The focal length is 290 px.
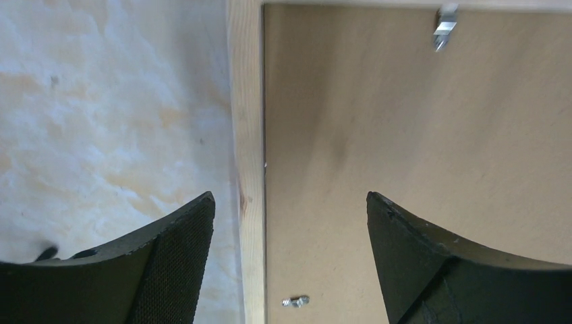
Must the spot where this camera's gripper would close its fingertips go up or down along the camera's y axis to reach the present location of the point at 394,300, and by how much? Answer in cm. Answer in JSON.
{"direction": "down", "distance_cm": 3.2}

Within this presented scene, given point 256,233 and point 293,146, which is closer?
point 293,146

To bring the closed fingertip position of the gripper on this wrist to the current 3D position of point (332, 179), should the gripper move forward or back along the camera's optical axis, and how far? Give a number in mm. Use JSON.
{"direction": "forward", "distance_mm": 30}

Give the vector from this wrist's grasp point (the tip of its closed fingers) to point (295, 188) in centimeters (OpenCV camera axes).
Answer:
(0.3, -0.3, 3.3)

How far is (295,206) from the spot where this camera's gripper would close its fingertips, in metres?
0.040

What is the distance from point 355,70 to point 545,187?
14.0cm

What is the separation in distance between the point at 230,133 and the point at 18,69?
4.86 inches

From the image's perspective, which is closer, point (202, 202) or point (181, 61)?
point (202, 202)

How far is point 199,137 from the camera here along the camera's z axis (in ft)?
0.588

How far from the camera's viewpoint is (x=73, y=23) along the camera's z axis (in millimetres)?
152

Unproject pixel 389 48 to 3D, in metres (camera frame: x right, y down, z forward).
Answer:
(0.049, -0.056, 0.144)

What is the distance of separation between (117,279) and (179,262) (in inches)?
1.40

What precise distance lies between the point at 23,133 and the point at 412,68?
0.235 meters

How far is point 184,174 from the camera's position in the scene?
19.1 cm

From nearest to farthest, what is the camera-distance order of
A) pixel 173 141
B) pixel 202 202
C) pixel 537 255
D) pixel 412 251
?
pixel 412 251
pixel 202 202
pixel 173 141
pixel 537 255

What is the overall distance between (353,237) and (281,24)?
0.140 metres

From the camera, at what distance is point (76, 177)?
195 millimetres

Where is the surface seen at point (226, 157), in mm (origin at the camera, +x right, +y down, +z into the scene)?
(-40, -3, 185)

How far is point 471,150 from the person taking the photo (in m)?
0.167

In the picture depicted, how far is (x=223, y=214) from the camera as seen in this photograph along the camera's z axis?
0.205m

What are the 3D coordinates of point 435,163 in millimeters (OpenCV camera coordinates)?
(86, 1, 172)

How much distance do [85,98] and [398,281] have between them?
0.191 metres

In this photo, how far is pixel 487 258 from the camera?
0.217ft

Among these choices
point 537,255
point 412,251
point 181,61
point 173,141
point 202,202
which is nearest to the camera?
point 412,251

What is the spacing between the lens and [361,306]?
232mm

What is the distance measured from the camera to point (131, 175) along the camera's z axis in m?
0.193

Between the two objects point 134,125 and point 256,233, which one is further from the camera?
point 256,233
